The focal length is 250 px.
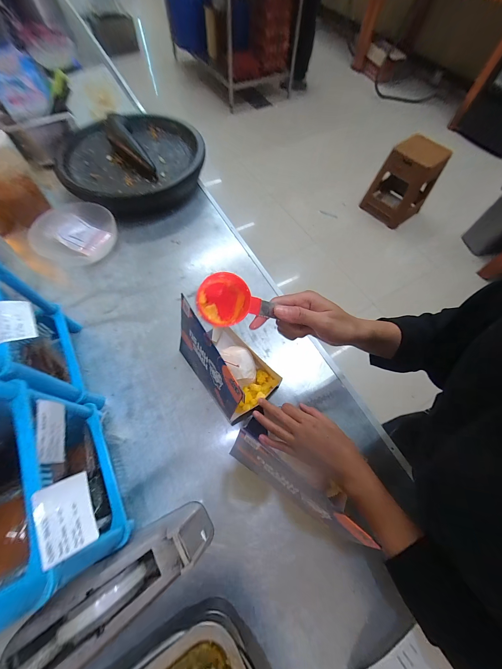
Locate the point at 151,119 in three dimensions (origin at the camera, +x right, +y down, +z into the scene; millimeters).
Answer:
(-287, -622, 711)

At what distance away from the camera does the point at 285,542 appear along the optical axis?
367 mm

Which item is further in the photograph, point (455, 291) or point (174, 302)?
point (455, 291)

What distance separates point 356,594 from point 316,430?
0.24 meters

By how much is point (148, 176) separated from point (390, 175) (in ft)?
5.30

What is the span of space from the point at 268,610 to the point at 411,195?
2.15 m

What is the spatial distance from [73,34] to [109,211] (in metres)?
1.82

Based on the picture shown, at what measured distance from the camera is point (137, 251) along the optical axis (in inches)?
22.96

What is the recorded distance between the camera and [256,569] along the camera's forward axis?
13.80 inches

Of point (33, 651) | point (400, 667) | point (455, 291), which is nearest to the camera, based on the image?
point (33, 651)

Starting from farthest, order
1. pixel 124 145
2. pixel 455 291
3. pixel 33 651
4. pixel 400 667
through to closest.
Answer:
pixel 455 291
pixel 124 145
pixel 400 667
pixel 33 651

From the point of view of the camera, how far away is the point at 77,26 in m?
1.41

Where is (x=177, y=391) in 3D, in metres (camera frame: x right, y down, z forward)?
(-0.133, 0.103, 0.446)

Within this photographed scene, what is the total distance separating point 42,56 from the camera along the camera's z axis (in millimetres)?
1016

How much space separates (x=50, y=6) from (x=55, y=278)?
187.8 centimetres

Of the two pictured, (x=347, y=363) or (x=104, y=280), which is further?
(x=104, y=280)

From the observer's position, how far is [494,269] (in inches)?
61.97

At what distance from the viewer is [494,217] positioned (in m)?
1.54

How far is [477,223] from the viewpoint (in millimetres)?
1622

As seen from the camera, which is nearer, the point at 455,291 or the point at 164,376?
the point at 164,376

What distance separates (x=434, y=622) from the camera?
26.3 centimetres

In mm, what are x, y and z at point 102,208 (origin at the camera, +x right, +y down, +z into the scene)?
(-349, -296, 577)

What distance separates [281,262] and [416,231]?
983 mm
